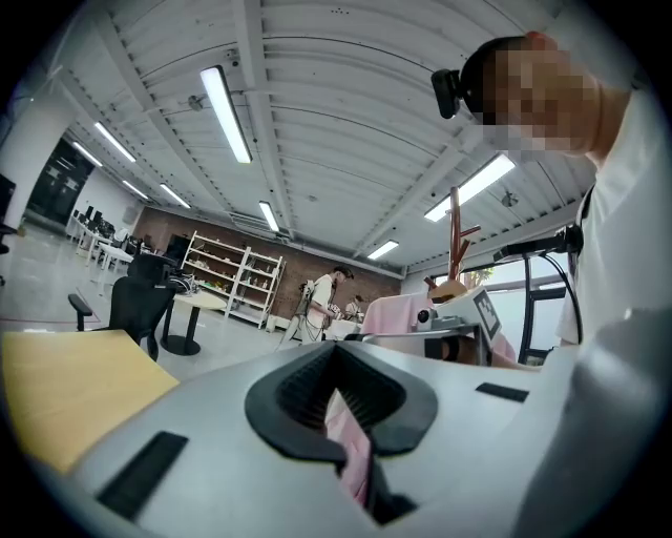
Which of the red-brown coat rack at column 457, row 226 or pixel column 480, row 281 is the shorter distance from the camera?
1: the red-brown coat rack at column 457, row 226
2: pixel column 480, row 281
Answer:
1
Which of pixel column 242, row 328 or pixel column 266, row 221 is the shorter distance from the camera?
1: pixel column 242, row 328
2: pixel column 266, row 221
Answer:
1
Which of pixel column 375, row 264 or pixel column 267, row 210 is the shorter distance from the camera?
1: pixel column 375, row 264
2: pixel column 267, row 210
Answer:
2
Which of pixel column 470, row 264 or pixel column 296, row 185 is the shorter distance from the camera?
1: pixel column 470, row 264
2: pixel column 296, row 185
Answer:
2
From the red-brown coat rack at column 457, row 226, how far is pixel column 267, row 210?
1: 6 feet
2: 10 feet
3: 17 feet
Answer:
2
